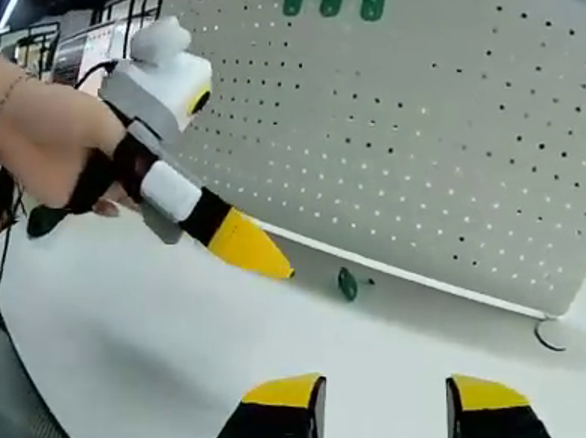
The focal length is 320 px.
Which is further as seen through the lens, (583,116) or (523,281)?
(523,281)

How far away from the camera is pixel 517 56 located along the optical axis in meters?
0.217

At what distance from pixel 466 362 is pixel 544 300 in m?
0.144

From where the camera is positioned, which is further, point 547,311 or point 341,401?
point 547,311

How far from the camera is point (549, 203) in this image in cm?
24.8

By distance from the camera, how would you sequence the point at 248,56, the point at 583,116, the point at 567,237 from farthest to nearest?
the point at 248,56 > the point at 567,237 > the point at 583,116

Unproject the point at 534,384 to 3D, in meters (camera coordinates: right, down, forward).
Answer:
(0.222, 0.166, 0.210)

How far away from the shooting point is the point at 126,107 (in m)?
0.181

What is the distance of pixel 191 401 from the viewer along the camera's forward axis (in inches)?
8.66

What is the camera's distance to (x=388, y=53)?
288 millimetres

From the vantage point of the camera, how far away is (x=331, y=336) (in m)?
0.289

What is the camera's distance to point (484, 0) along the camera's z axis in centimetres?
21.3

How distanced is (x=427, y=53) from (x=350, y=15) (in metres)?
0.096

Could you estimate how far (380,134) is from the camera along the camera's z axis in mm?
326

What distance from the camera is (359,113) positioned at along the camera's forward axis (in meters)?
0.330

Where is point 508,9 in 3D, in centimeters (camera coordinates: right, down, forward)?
(18.8, -21.0, 20.3)

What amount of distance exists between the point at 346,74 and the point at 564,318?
0.414m

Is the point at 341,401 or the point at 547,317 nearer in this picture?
the point at 341,401

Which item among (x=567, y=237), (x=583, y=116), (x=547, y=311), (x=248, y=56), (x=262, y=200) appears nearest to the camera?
(x=583, y=116)

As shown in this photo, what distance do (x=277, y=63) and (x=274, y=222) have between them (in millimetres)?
217

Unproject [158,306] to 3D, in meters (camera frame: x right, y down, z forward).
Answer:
(-0.150, 0.090, 0.313)

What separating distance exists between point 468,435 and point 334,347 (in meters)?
0.232

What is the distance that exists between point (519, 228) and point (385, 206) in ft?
0.511
